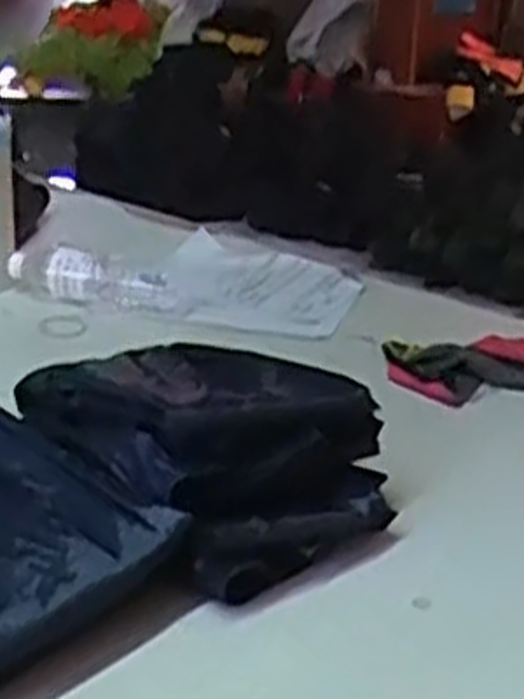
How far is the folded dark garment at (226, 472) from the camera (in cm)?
96.4
